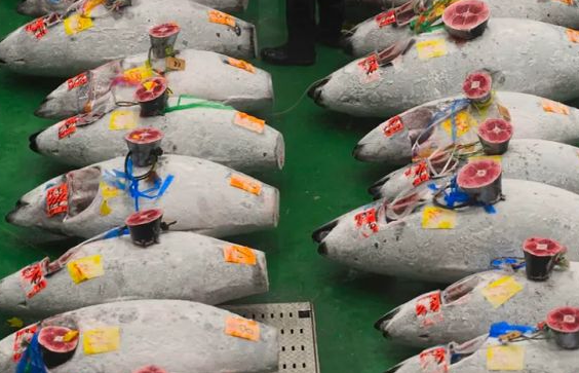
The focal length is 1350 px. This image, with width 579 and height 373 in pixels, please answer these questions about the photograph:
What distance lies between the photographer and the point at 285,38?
26.0 feet

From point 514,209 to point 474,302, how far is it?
0.51m

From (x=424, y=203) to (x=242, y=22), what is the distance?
2116mm

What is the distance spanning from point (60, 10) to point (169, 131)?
1.75 m

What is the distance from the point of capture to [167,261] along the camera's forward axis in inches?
223

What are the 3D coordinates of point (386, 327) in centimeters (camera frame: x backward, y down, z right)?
(-561, 59, 40)

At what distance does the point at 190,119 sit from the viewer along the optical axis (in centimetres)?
644

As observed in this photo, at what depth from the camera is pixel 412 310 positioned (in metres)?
5.57

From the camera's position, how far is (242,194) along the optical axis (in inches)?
242

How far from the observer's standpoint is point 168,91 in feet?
21.7

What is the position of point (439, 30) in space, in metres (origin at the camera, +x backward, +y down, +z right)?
(-6.90, -0.80, 0.77)

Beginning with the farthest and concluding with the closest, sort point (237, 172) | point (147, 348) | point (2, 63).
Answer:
1. point (2, 63)
2. point (237, 172)
3. point (147, 348)

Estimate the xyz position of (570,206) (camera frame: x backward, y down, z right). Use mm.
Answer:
(-5786, 84, 1207)

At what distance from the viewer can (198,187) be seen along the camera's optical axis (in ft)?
19.9

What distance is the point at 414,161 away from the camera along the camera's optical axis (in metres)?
6.39

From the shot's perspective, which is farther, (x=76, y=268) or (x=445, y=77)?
(x=445, y=77)

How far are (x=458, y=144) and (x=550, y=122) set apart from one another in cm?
54

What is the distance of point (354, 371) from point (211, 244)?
32.2 inches

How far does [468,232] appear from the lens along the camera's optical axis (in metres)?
5.71

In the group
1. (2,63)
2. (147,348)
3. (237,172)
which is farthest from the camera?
(2,63)

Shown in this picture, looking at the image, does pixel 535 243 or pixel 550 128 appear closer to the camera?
pixel 535 243

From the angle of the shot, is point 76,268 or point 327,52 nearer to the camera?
point 76,268

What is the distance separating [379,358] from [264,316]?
0.55 m
